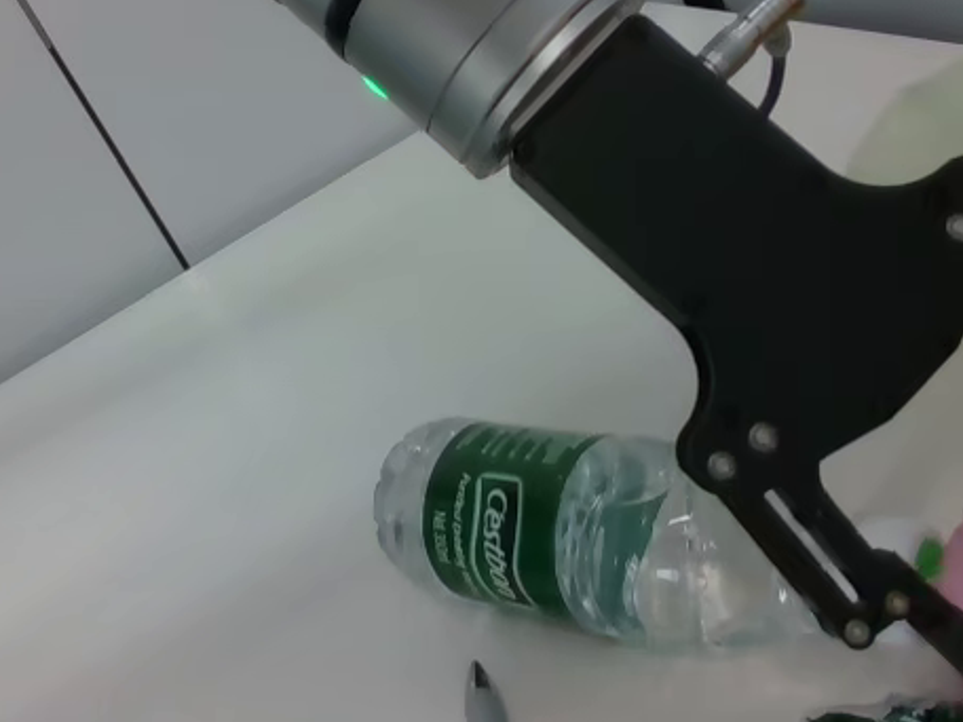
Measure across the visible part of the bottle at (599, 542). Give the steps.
Physical span ≈ 5.7 cm
Edges: (587, 630), (614, 438)
Span in the image = √((614 − 587)² + (630 − 438)²) = 194 px
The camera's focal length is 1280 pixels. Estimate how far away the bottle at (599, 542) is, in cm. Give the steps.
Distance from the camera = focal length × physical span / span in the image = 1280 × 5.7 / 194 = 37.6 cm
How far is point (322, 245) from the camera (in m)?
0.770
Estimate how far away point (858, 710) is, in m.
0.340
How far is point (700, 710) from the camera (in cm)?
36.2
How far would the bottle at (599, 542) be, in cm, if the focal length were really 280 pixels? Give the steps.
Distance from the camera = focal length × physical span / span in the image = 280 × 5.7 / 194 = 8.2 cm
